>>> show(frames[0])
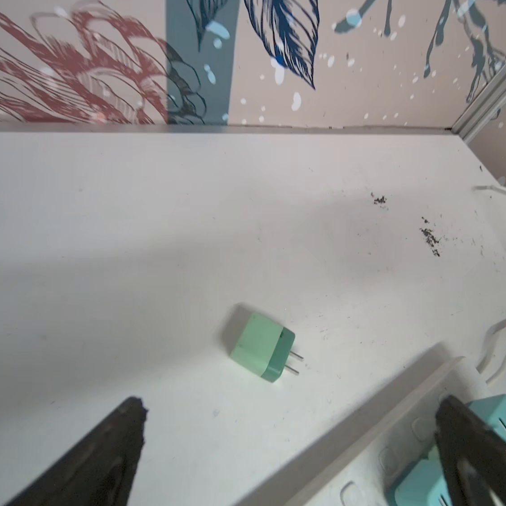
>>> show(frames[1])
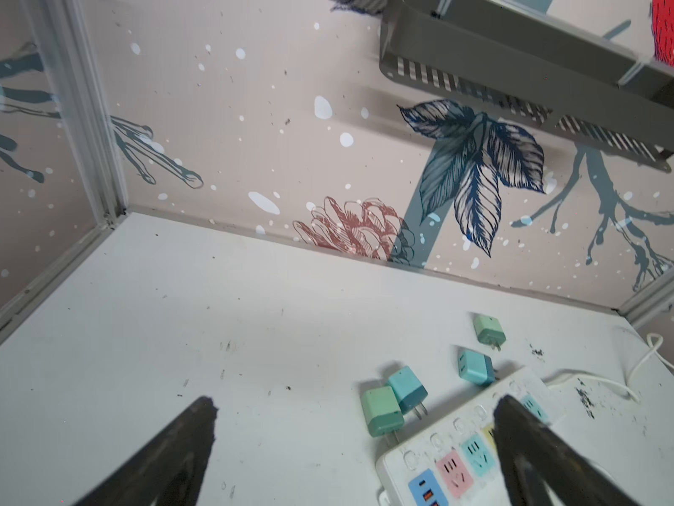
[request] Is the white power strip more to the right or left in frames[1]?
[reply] right
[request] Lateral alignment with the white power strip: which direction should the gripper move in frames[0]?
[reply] right
